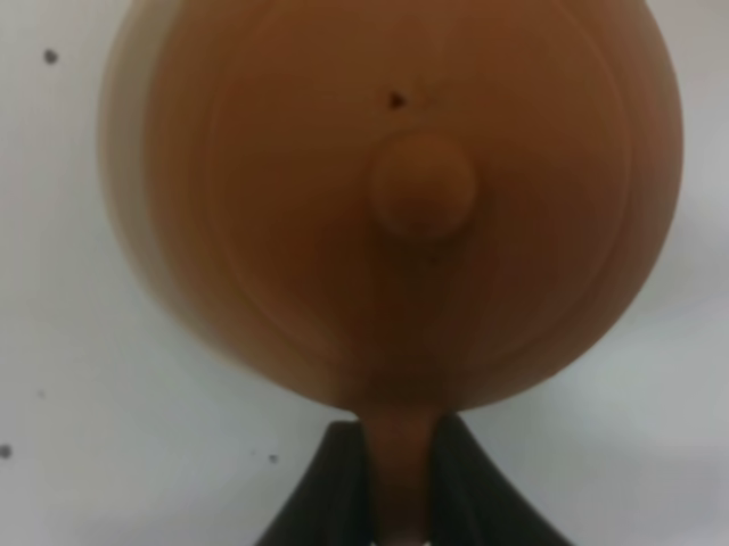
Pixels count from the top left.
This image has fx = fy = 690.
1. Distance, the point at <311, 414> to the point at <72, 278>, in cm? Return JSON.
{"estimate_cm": 6.3}
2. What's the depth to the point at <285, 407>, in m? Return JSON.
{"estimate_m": 0.167}
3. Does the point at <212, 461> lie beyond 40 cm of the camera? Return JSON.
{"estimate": false}
